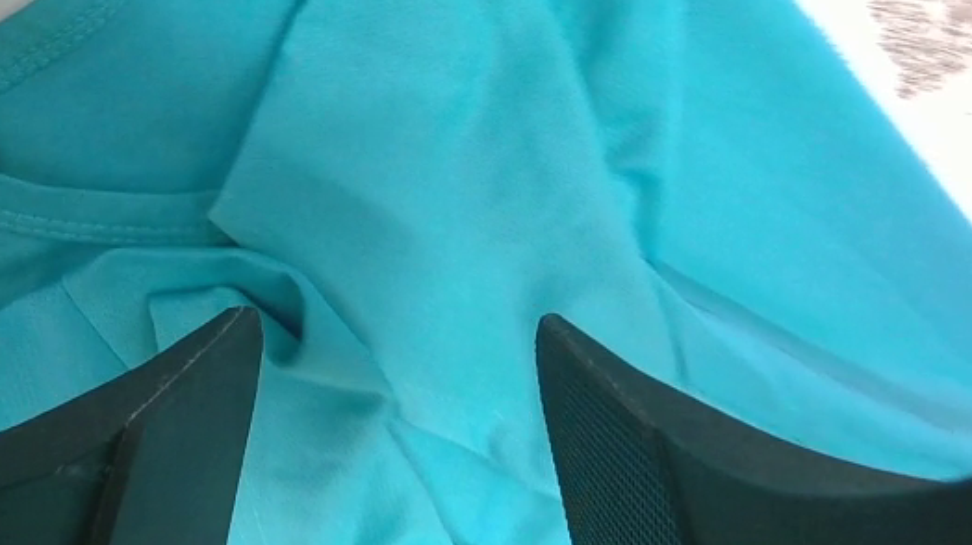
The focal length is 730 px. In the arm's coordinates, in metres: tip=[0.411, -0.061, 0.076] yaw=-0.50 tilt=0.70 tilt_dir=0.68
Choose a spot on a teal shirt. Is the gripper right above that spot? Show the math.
Teal shirt: at (485, 84)
Spot straight below the gripper: (345, 273)
Gap right in the picture ≈ 0.038 m
Gap up in the picture ≈ 0.047 m
Picture right, in the arm's axes = (cos(yaw), sin(yaw)) = (cos(-0.50), sin(-0.50)) = (0.878, -0.479)
Picture up, in the arm's axes = (-sin(yaw), cos(yaw)) = (0.479, 0.878)
Move = gap right × picture right + gap up × picture up = 0.038 × (0.878, -0.479) + 0.047 × (0.479, 0.878) = (0.056, 0.023) m
Target = tip + move = (0.411, -0.061) + (0.056, 0.023) = (0.467, -0.038) m
Length of the move = √(0.056² + 0.023²) = 0.061 m
Lined up (within 0.02 m)? 0.061 ≥ 0.02, so no
